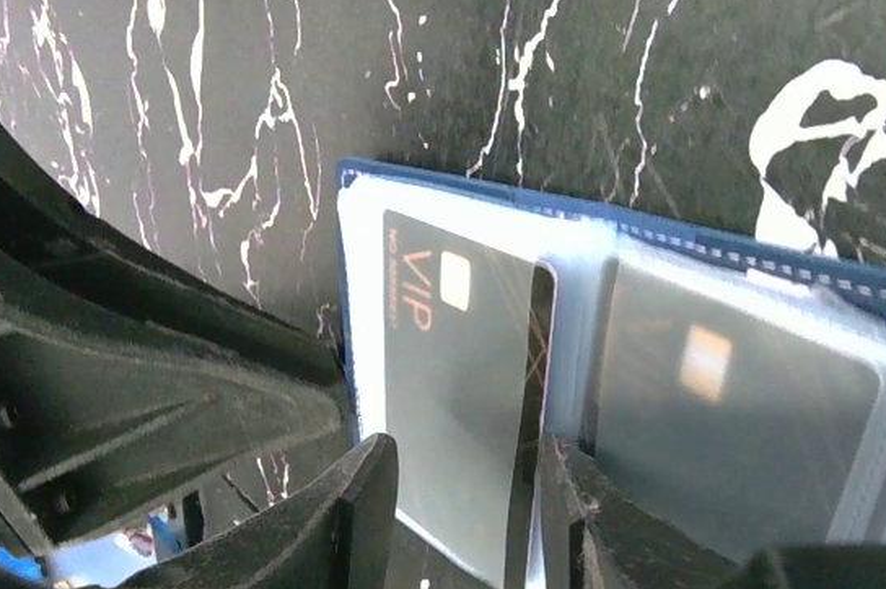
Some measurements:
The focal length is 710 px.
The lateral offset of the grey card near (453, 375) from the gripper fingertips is 0.3 centimeters left.
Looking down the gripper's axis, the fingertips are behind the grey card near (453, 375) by 2.1 centimeters.
